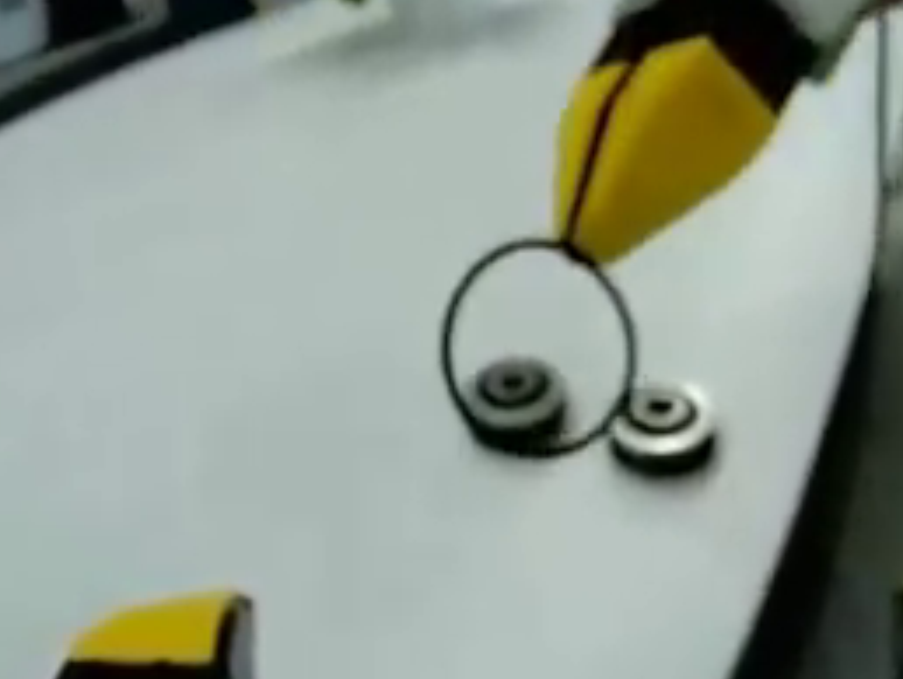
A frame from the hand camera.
**open gripper how much for the small metal wheel seen at <666, 435>?**
38mm

**What distance is the small metal wheel seen at <666, 435> from the camera at?**
275mm

